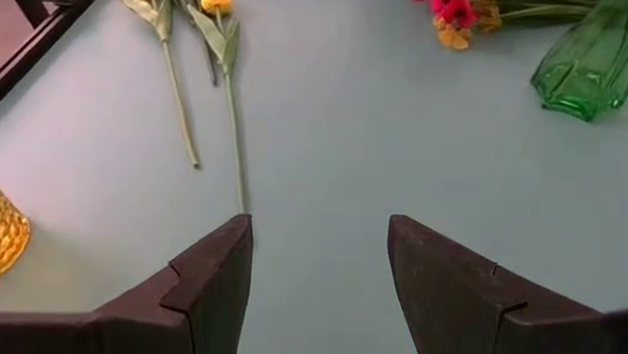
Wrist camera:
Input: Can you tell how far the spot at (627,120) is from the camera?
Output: 311 mm
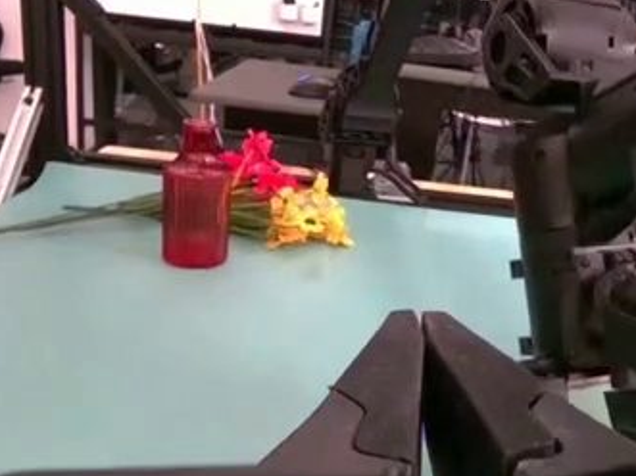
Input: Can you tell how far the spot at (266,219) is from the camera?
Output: 646 mm
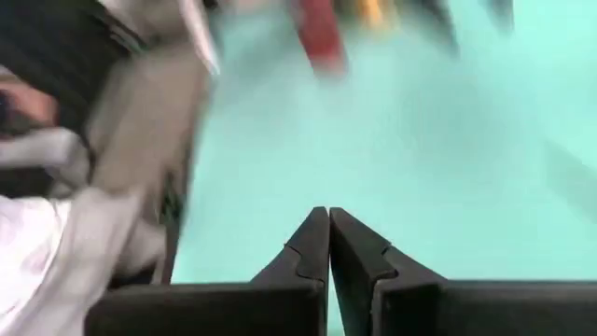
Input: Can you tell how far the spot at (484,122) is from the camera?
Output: 335 mm
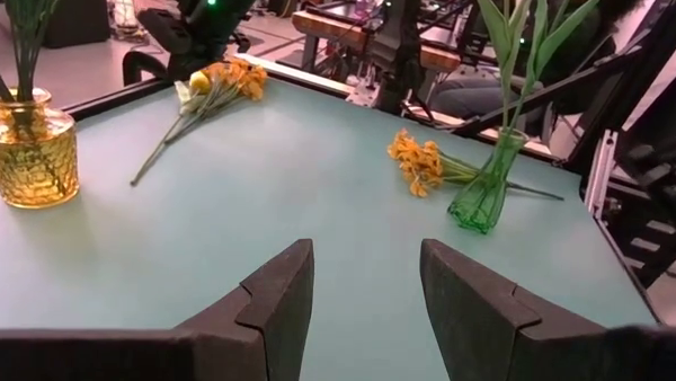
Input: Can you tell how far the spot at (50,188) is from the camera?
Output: 342 mm
